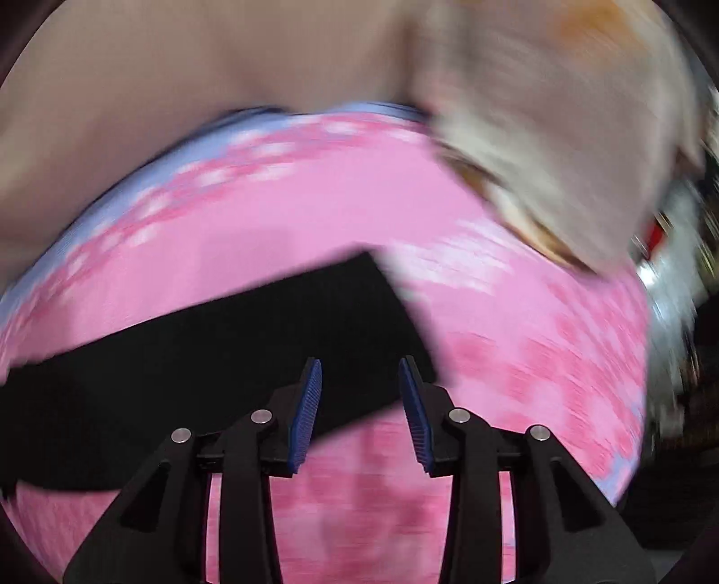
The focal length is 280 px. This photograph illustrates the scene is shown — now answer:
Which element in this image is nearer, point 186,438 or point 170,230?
point 186,438

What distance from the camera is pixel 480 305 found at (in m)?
0.216

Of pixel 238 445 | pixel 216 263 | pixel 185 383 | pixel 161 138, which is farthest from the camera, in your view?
pixel 161 138

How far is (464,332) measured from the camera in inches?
8.08

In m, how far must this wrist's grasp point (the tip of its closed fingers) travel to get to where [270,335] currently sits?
0.103

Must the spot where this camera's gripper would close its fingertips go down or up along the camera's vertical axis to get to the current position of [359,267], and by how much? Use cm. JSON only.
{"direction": "up", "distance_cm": 5.8}

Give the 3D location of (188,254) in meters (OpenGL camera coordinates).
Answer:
(-0.175, 0.040, -0.248)

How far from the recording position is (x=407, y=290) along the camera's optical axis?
22.5 cm

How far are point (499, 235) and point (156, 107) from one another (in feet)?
1.670

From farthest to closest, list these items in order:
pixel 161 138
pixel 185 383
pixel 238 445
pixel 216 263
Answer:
pixel 161 138 → pixel 216 263 → pixel 185 383 → pixel 238 445

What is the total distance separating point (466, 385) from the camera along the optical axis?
0.185m

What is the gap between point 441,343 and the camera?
0.202 metres

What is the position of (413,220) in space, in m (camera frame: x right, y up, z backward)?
(0.054, 0.070, -0.263)

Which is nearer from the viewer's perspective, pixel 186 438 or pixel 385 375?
pixel 186 438

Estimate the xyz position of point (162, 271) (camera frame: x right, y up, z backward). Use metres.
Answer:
(-0.204, 0.022, -0.239)

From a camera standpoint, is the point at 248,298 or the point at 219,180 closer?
the point at 248,298

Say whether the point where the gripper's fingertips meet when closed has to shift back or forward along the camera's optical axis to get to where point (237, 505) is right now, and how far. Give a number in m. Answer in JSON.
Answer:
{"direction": "back", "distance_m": 0.085}

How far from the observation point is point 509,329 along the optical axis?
0.205m

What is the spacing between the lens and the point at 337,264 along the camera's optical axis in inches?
9.41

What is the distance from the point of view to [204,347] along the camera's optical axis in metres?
0.200

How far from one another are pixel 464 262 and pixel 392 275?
0.069 m

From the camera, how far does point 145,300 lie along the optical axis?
0.221 m

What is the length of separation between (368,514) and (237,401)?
0.401 ft

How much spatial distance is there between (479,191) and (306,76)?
318 millimetres

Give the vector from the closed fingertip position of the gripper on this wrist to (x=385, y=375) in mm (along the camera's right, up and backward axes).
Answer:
(18, -22, -62)

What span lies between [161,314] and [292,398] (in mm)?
203

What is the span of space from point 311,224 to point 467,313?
0.539 ft
